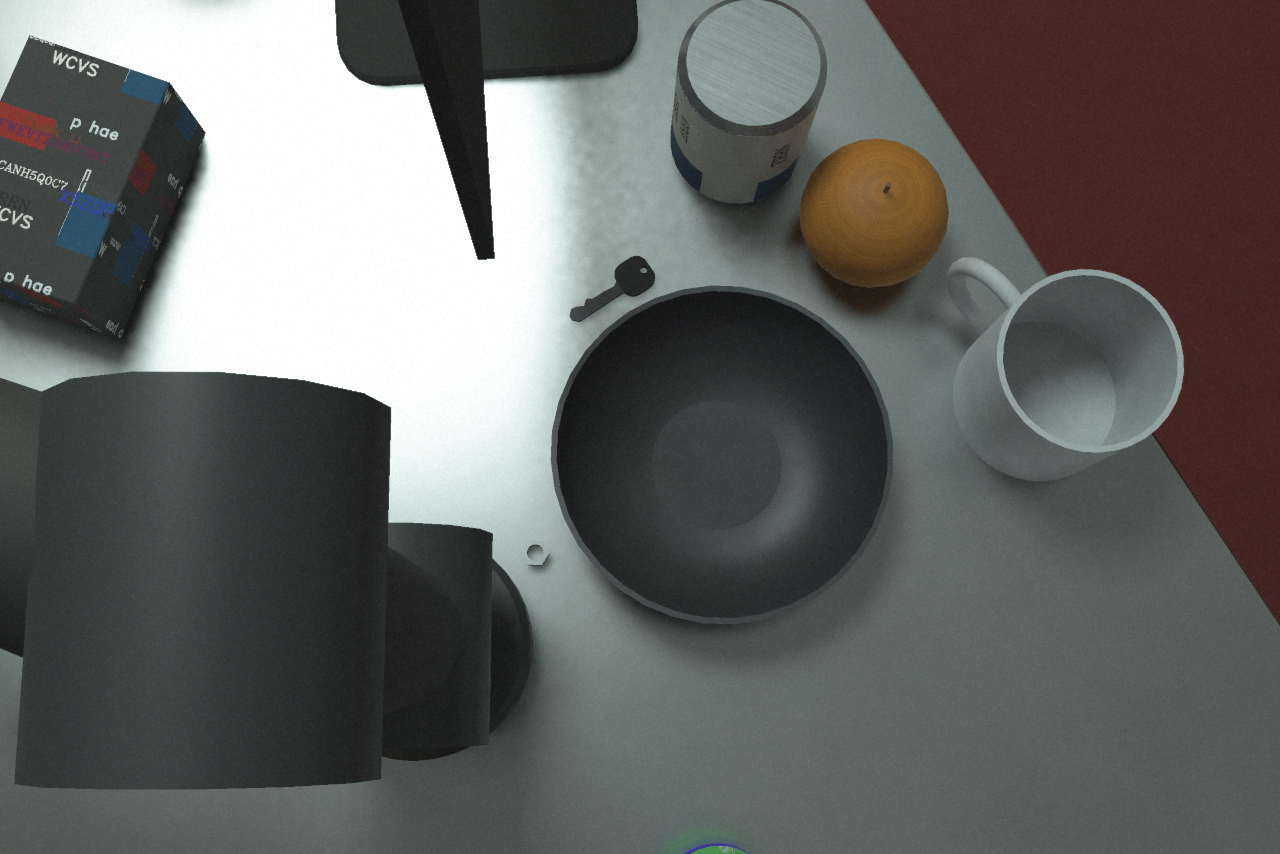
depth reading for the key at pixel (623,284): 83.3 cm
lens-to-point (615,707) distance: 79.5 cm
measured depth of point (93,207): 76.4 cm
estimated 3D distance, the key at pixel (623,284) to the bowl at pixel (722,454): 10.9 cm
